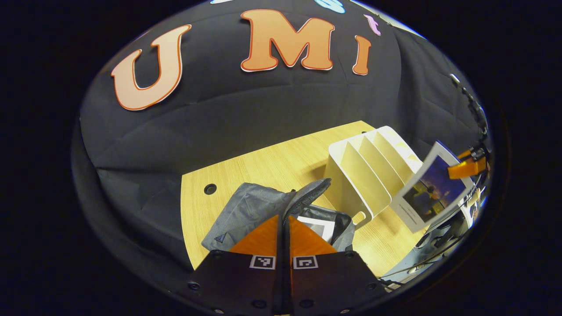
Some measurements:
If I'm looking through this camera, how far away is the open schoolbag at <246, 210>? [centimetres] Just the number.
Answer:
40.3
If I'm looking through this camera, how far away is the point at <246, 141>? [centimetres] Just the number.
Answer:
58.1
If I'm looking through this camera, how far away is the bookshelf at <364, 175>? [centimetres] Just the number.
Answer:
35.6
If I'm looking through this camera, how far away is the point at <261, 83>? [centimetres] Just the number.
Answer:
40.6
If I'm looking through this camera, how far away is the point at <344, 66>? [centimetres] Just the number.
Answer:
44.7
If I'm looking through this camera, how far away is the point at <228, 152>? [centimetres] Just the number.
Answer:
58.0
